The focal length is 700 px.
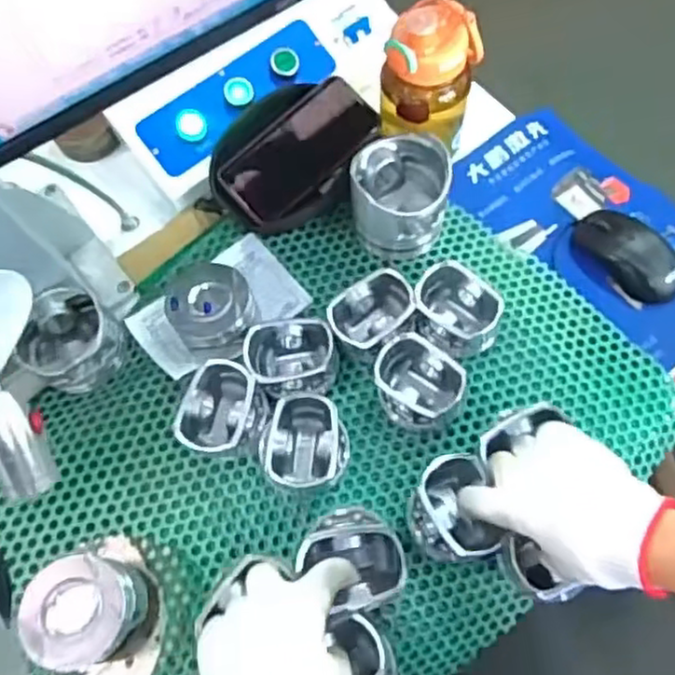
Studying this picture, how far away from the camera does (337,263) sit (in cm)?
67.4

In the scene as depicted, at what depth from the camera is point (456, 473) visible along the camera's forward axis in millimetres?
570

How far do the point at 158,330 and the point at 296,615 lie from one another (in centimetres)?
31.0

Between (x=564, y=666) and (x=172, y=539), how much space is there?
931 millimetres

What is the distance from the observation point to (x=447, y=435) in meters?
0.60

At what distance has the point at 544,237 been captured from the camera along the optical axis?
68.1 centimetres

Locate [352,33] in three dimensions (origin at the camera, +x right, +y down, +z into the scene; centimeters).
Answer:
(1.7, -32.9, 74.5)

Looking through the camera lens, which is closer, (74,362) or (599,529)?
(599,529)

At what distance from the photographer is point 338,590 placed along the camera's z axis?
0.48 meters

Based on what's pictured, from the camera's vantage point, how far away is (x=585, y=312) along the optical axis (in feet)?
2.10

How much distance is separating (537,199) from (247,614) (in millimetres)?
474

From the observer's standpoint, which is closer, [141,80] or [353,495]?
[141,80]

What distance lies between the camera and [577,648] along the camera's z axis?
4.035ft

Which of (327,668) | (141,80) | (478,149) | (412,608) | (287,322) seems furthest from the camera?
(478,149)

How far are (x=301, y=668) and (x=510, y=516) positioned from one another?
16.9 cm

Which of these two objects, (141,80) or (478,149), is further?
(478,149)

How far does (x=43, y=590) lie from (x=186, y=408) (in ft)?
0.54

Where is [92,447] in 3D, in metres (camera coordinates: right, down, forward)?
(-0.212, 0.095, 0.626)

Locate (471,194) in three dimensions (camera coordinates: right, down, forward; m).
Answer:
(0.138, -0.147, 0.708)

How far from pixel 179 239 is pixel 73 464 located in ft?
0.82

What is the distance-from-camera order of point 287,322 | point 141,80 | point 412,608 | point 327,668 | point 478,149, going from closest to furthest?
1. point 327,668
2. point 141,80
3. point 412,608
4. point 287,322
5. point 478,149

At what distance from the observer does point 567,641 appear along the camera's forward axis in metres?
1.24

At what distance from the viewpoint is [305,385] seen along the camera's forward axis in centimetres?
61.0
